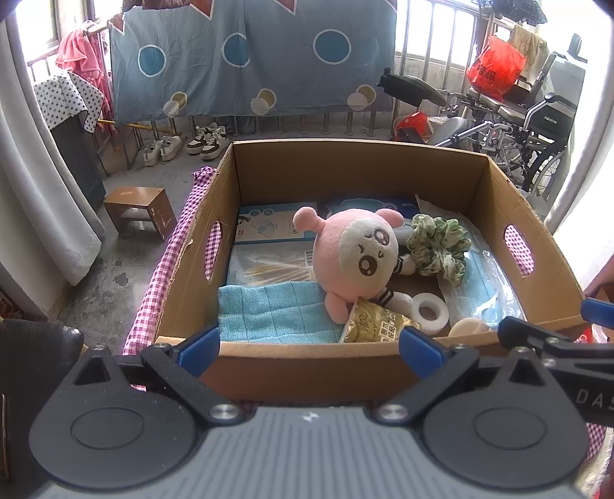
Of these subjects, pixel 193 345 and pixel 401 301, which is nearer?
pixel 193 345

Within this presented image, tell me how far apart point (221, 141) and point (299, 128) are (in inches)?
20.48

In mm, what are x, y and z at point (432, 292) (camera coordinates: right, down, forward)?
(148, 36, 323)

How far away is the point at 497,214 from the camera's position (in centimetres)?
34.8

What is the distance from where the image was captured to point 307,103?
5.150 ft

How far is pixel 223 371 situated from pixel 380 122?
1.916 meters

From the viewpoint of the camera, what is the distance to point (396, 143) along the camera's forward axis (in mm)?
353

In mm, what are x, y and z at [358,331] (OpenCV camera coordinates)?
(45, 63, 256)

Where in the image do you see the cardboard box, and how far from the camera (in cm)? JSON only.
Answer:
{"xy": [356, 165], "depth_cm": 37.6}

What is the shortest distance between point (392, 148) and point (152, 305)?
36.5cm

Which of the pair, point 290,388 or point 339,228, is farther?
point 339,228

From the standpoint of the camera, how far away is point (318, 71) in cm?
140.7

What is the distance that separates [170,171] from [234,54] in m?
0.795

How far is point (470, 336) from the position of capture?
0.541 feet

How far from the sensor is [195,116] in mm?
1617

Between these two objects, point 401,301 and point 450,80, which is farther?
point 450,80

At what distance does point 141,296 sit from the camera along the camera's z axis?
2.999ft

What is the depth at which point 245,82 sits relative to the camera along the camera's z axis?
4.736 feet
